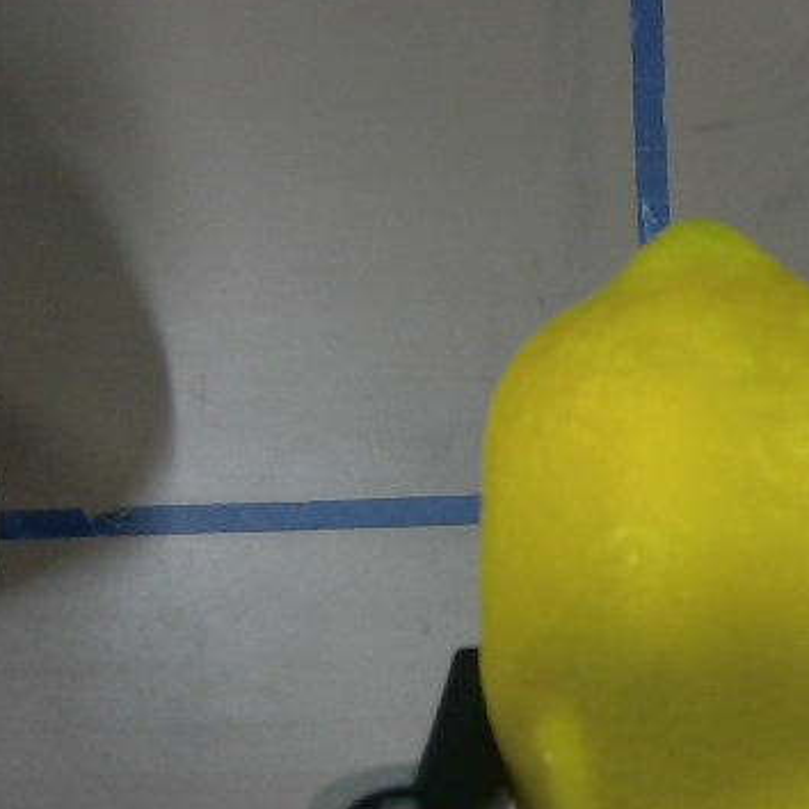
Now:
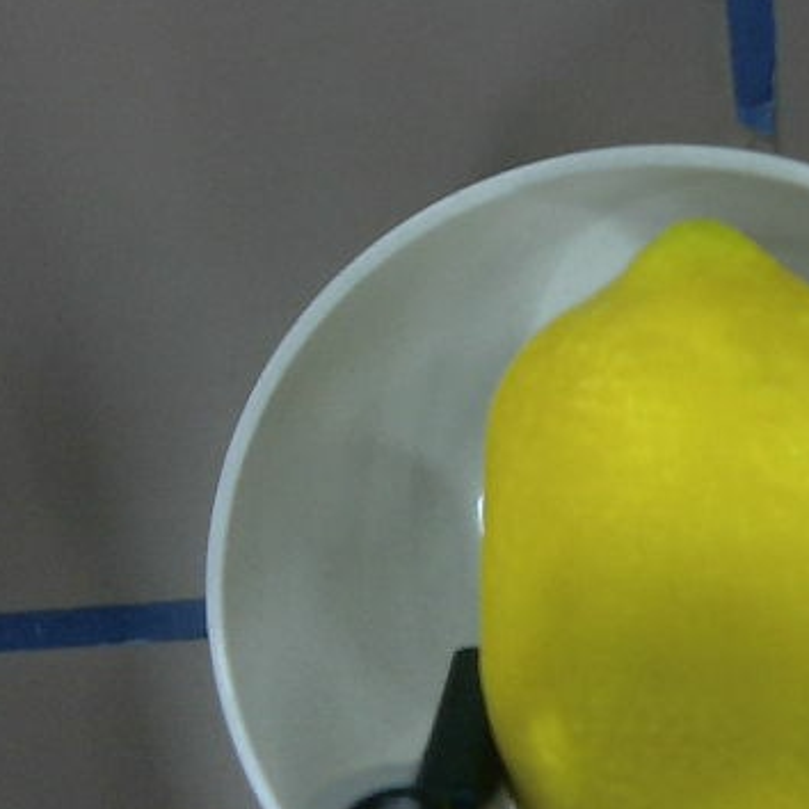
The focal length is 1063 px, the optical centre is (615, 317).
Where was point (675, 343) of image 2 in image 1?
moved
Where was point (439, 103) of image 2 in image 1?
out of view
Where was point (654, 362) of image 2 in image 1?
moved
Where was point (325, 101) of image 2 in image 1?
out of view
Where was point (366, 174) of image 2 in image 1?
out of view
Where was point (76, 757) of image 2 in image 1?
out of view
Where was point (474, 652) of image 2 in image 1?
on the gripper
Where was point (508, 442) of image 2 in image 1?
moved
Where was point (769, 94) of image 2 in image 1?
out of view
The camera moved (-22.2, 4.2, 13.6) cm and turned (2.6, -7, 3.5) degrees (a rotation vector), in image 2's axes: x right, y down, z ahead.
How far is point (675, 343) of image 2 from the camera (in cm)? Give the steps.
Same point in image 1: it moved, so can't triangulate
Depth ≈ 12.8 cm
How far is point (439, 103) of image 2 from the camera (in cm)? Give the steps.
Same point in image 1: out of view, so can't triangulate
Depth ≈ 23.2 cm
